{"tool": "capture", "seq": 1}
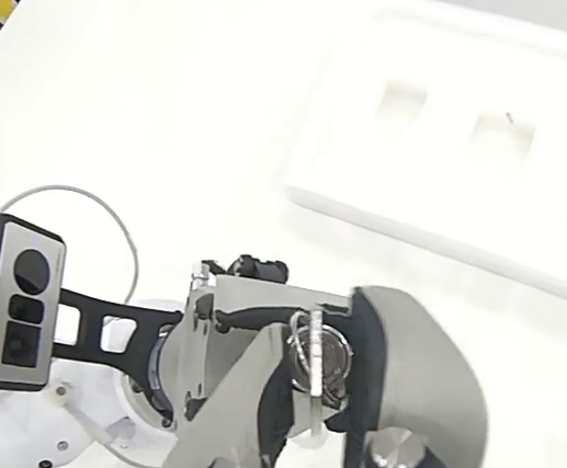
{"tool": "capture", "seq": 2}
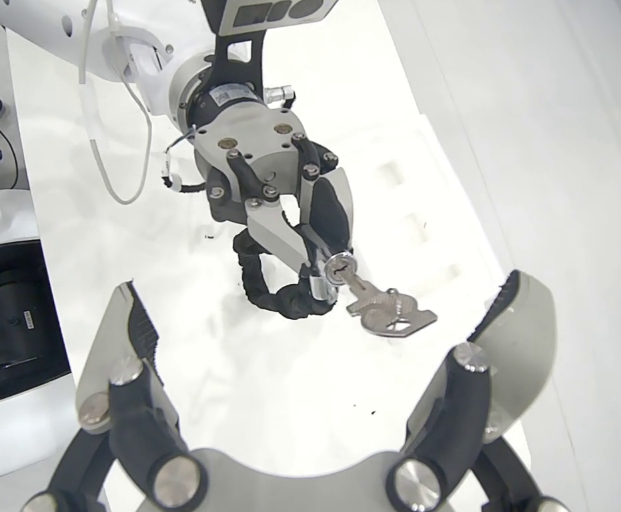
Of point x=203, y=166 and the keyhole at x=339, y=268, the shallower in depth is the keyhole at x=339, y=268.
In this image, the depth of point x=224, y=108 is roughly 23.0 cm.
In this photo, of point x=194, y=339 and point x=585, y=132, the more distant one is point x=585, y=132.
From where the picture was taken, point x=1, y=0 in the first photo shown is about 139.3 cm away.
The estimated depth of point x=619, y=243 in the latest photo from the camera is 138.3 cm.
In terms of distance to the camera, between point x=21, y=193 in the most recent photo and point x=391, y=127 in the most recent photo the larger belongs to point x=21, y=193 in the most recent photo.
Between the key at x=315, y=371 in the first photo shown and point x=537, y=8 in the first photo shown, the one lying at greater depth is point x=537, y=8 in the first photo shown.
